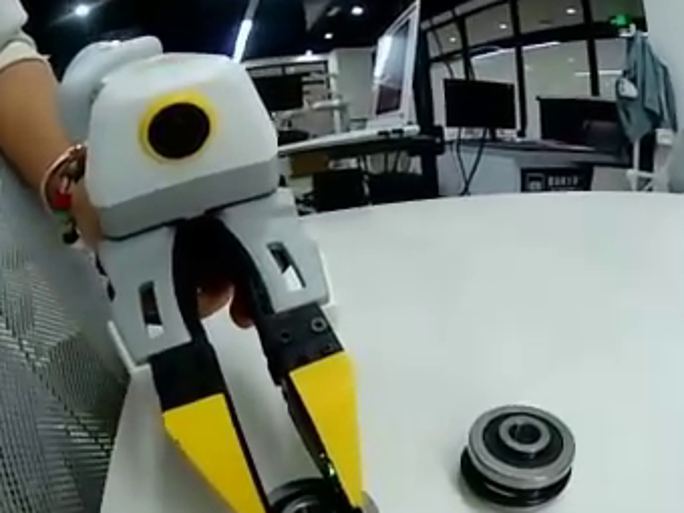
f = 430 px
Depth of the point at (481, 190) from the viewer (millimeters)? Roughly 2192 millimeters
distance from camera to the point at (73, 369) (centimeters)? Roughly 20.8 centimeters
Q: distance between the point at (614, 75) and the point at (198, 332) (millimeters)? Roughly 3834 millimeters
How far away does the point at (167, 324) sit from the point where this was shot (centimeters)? Roughly 13.6 centimeters
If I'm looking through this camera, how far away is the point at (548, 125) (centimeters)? Roughly 319.7 centimeters
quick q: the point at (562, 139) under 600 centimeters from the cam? Yep
